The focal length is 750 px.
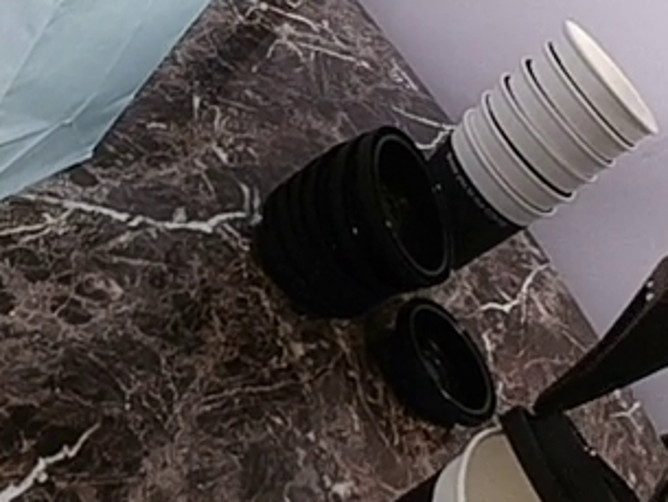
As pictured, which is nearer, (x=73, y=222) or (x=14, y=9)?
(x=14, y=9)

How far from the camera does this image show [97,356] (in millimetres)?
311

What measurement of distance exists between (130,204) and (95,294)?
0.222 feet

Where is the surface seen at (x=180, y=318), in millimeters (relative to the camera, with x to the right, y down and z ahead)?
(-74, 33, 357)

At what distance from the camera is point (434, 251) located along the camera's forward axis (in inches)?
16.73

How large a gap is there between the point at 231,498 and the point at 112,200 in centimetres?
16.3

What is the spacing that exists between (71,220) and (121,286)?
40mm

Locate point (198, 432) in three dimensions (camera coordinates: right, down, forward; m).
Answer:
(-0.060, 0.081, 0.325)

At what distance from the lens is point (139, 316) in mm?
340

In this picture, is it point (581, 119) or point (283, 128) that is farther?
point (283, 128)

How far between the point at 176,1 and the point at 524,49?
613mm

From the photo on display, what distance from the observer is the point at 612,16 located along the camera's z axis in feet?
2.48

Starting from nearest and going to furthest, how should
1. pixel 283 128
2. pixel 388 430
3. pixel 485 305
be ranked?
pixel 388 430 → pixel 283 128 → pixel 485 305

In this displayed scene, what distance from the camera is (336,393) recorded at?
40.6 centimetres

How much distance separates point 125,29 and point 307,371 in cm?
20.7

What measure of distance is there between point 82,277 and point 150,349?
4.6cm

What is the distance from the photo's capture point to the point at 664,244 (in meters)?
0.76

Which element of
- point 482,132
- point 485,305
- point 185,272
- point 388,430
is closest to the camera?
point 185,272

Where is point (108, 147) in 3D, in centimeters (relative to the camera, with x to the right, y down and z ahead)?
(-12.2, -5.6, 39.4)

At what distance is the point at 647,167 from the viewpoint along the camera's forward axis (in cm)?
75.7

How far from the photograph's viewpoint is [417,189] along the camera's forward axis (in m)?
0.43

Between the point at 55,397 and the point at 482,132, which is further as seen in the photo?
the point at 482,132

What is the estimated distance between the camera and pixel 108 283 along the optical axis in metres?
0.34
